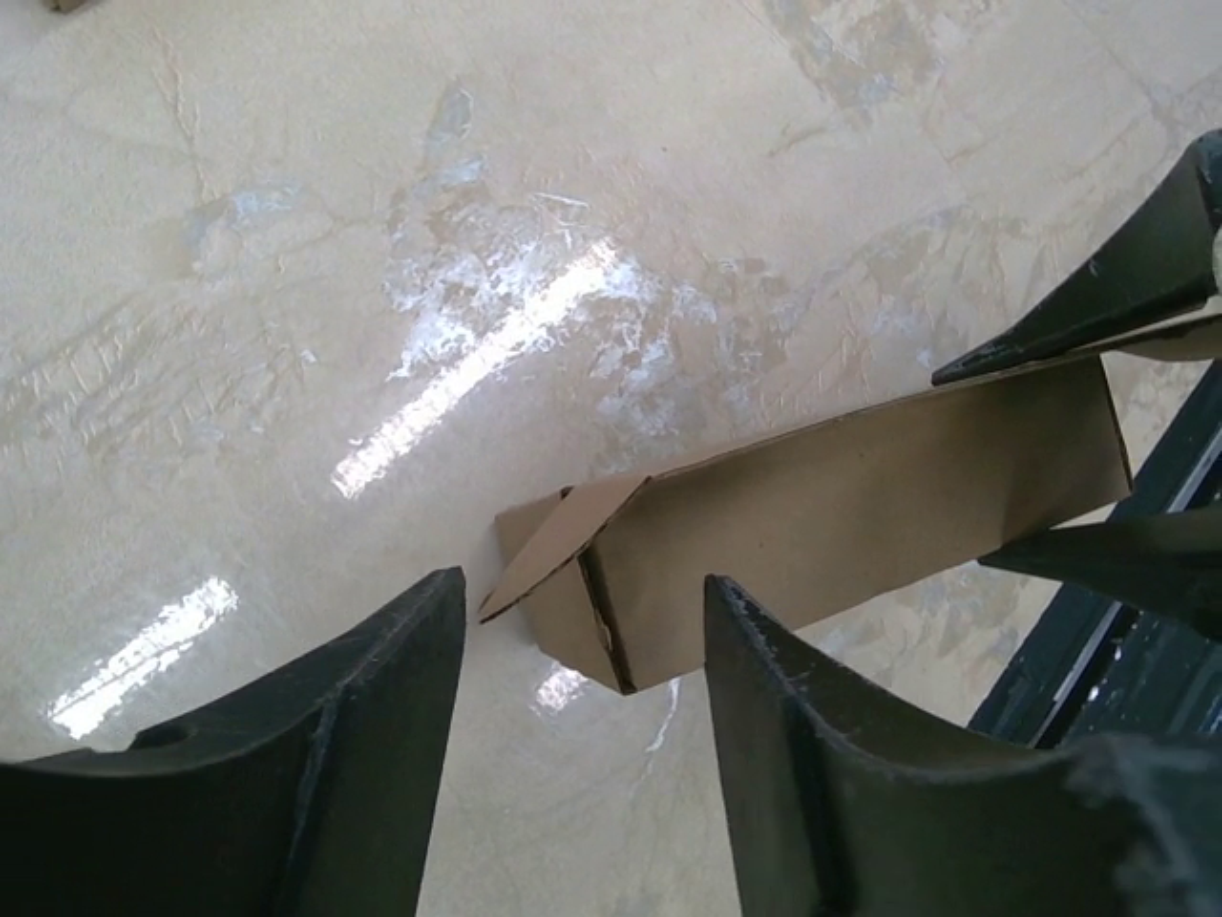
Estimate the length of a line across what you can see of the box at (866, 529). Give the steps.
Real span: about 4.9 cm
Endpoints: (836, 416), (884, 592)
Span in the image = sqrt((884 - 836)^2 + (592 - 416)^2) = 182 px
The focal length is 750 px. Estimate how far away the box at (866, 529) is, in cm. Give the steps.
Distance = focal length * real span / span in the image = 750 * 4.9 / 182 = 20.2 cm
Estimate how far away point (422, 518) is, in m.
0.26
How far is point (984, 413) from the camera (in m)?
0.21
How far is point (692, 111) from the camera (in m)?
0.31
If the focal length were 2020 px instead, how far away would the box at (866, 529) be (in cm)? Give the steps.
Distance = focal length * real span / span in the image = 2020 * 4.9 / 182 = 54.4 cm
